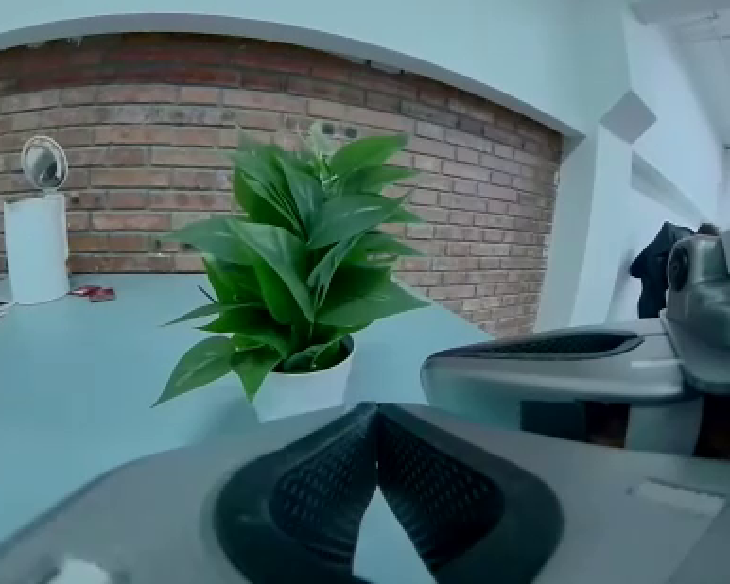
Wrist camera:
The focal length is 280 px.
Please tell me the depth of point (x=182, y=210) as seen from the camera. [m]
0.67 meters
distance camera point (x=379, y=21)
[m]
0.57 meters
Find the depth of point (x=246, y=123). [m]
0.66 meters
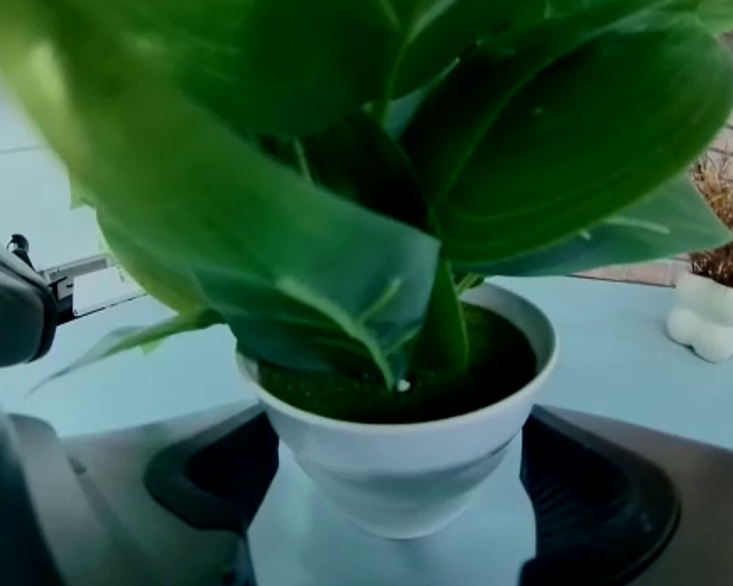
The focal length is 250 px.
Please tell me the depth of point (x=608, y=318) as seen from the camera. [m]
0.23 meters
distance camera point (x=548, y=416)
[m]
0.06 meters
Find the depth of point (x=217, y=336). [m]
0.30 meters
